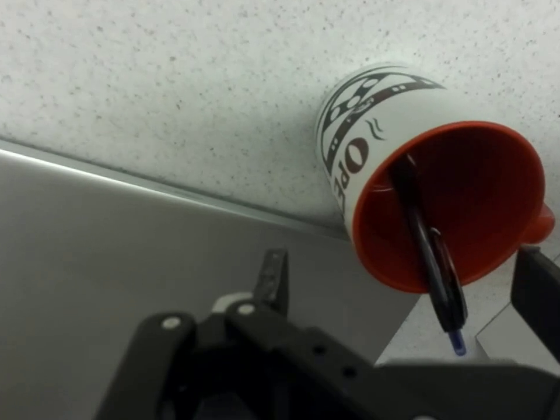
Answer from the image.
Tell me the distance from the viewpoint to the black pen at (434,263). 18.5 cm
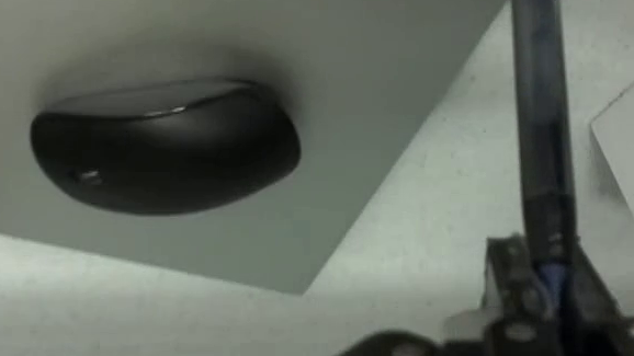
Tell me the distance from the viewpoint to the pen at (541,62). 15.7 cm
